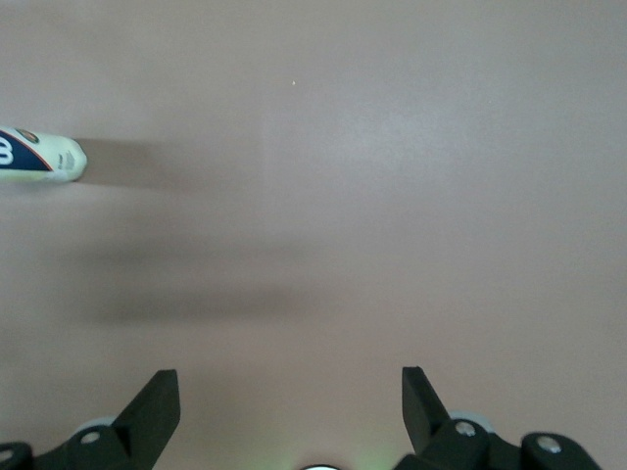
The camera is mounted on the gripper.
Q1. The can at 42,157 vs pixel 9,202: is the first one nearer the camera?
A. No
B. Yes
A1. B. Yes

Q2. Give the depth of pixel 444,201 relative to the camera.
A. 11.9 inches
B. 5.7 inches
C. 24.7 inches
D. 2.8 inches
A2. C. 24.7 inches

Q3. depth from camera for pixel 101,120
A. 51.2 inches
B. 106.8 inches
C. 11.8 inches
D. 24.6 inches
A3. D. 24.6 inches

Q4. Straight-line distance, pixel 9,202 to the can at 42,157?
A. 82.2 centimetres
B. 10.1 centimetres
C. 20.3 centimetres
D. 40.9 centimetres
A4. C. 20.3 centimetres

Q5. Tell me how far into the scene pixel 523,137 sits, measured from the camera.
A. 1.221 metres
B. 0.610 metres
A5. B. 0.610 metres

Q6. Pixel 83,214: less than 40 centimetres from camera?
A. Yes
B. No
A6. B. No

